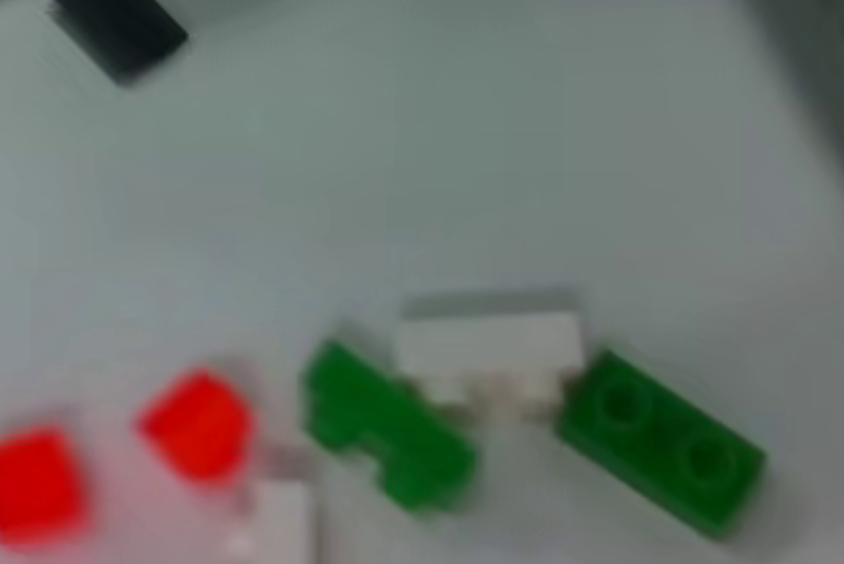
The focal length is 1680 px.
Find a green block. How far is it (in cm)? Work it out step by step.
Pixel: (698, 470)
Opposite edges: (633, 485), (688, 402)
Size in pixels = sqrt((688 - 633)**2 + (485 - 402)**2) = 100 px
True size ~ 1.8 cm
Distance from the camera = focal length * true size / size in pixels = 1680 * 1.8 / 100 = 30.2 cm
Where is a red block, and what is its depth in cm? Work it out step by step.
Pixel: (198, 429)
Opposite edges: (166, 391), (241, 466)
Size in pixels = sqrt((241 - 166)**2 + (466 - 391)**2) = 106 px
True size ~ 1.9 cm
Distance from the camera = focal length * true size / size in pixels = 1680 * 1.9 / 106 = 30.1 cm
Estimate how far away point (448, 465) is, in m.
0.287
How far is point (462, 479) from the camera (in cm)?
28.6
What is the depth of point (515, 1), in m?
0.337
